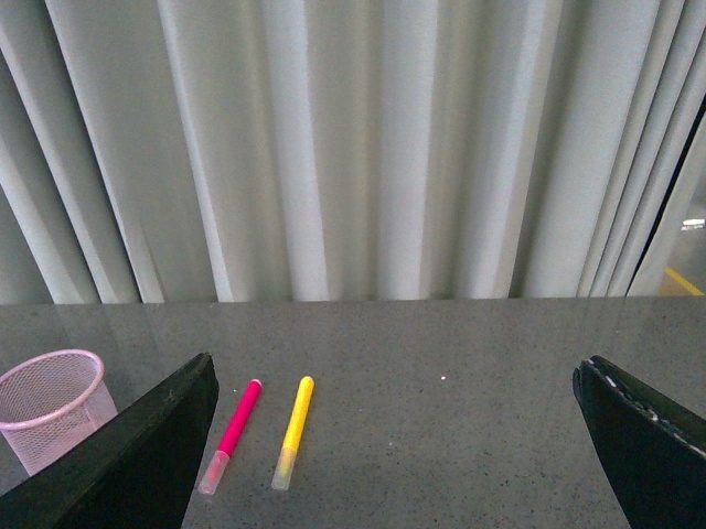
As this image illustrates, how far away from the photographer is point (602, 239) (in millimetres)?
609

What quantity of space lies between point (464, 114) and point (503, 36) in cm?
10.5

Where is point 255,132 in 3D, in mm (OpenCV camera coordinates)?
(-134, -187, 599)

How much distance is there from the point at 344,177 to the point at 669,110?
1.305 ft

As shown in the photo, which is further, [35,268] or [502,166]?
[35,268]

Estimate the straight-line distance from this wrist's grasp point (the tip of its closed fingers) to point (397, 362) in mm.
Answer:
449

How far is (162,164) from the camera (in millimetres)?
608

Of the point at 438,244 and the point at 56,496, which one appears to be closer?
the point at 56,496

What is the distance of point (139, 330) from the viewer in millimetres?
613

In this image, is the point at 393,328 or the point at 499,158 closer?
the point at 499,158

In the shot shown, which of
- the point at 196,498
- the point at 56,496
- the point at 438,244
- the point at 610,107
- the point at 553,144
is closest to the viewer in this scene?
the point at 56,496

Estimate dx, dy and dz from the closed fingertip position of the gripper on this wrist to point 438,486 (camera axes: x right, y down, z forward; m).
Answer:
(0.068, 0.171, 0.289)

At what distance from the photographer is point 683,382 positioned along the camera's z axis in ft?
1.636

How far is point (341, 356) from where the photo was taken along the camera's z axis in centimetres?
54.9

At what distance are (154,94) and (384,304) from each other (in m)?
0.421

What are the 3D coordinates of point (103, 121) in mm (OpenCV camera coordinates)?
(-299, -177, 519)

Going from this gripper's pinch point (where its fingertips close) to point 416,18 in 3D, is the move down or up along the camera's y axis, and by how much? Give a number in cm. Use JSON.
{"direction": "up", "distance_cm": 29.7}

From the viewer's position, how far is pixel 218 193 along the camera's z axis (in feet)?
1.913

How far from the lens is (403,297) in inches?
27.00

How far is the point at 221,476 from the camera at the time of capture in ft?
1.309

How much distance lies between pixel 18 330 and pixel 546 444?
0.701m

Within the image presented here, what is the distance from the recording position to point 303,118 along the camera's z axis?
0.527m

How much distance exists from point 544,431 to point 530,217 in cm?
32.3

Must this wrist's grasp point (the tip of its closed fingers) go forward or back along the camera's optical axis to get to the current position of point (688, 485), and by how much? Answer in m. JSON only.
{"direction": "back", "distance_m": 0.031}

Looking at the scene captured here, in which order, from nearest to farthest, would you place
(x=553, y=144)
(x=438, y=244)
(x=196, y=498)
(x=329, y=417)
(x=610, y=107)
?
(x=196, y=498) < (x=329, y=417) < (x=610, y=107) < (x=553, y=144) < (x=438, y=244)

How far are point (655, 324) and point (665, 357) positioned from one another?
7.2cm

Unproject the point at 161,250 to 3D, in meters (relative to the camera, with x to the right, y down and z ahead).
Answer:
(-0.284, -0.028, 0.649)
